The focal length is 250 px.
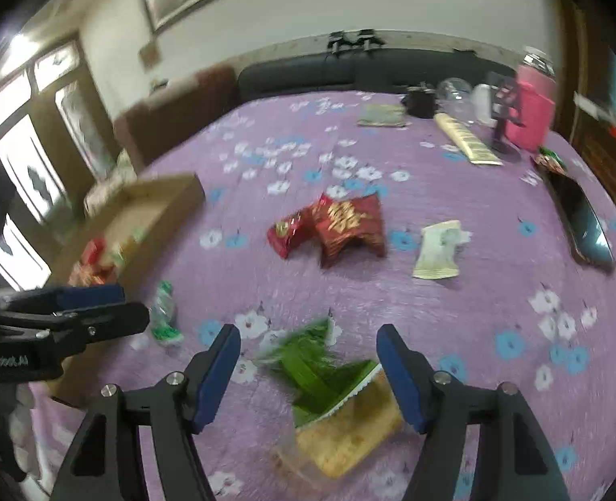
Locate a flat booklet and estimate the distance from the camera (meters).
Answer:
(381, 115), 0.382 meters

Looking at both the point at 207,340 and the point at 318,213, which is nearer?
the point at 207,340

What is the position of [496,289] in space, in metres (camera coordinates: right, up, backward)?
(0.139, -0.027, -0.141)

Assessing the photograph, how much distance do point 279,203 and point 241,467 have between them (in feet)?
0.757

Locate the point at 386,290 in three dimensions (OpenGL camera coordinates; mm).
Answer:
(54, -28, -163)

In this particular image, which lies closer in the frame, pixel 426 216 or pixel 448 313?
pixel 448 313

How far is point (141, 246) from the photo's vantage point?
0.671 feet

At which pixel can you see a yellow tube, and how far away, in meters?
(468,143), 0.261 meters

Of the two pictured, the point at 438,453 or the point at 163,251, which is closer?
the point at 438,453

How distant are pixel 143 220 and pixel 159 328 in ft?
0.663

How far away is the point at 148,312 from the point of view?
11.7 cm

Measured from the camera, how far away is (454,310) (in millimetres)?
141

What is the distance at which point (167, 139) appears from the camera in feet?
3.823

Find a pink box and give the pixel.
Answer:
(532, 111)

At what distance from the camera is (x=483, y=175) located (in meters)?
0.231

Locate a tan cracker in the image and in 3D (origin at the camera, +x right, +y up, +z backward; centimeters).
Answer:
(351, 433), at (2.2, -9.1, -9.8)

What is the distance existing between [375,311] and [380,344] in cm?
5.3

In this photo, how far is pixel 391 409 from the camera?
0.335 ft

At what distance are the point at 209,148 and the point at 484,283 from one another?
1.560 feet

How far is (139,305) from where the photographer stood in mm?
113

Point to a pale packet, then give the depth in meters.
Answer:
[437,248], 0.160 meters

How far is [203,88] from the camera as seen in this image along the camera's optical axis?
1265 mm
